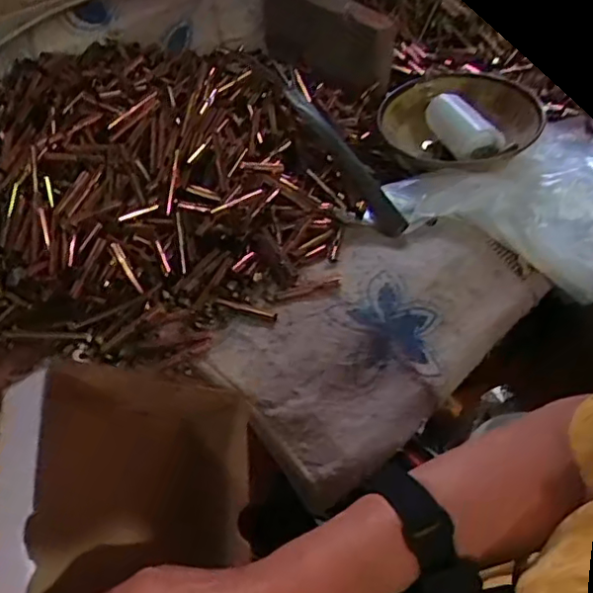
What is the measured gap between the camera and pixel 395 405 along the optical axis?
579mm

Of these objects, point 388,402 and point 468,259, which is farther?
point 468,259

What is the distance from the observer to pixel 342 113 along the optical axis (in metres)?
0.87

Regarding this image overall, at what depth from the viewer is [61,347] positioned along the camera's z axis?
1.953 feet

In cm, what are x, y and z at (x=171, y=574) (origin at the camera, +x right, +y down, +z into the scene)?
(-6.8, 15.1, 34.3)

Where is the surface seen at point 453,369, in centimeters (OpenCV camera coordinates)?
(15.3, 7.1, 61.7)

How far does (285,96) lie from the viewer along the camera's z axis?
2.438 feet

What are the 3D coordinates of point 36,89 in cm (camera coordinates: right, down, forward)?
(-28.9, -23.0, 70.0)

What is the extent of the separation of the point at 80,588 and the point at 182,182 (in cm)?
38.0

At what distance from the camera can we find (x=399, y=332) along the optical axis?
617mm

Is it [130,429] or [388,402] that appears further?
[388,402]

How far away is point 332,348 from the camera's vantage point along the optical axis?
23.07 inches

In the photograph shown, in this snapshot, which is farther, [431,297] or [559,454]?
[431,297]

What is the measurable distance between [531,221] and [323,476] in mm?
392

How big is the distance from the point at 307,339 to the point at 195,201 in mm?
186

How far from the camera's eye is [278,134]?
711 mm

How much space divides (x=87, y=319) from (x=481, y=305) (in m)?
0.40

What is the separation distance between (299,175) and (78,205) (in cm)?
23.8

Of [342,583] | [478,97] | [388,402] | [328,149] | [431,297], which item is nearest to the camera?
[342,583]

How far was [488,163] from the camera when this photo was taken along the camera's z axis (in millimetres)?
723

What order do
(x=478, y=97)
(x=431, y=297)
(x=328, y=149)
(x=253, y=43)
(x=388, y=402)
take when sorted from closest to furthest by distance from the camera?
(x=388, y=402), (x=431, y=297), (x=328, y=149), (x=478, y=97), (x=253, y=43)

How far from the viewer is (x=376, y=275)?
65.2 cm

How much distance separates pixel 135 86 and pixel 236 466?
47.2cm
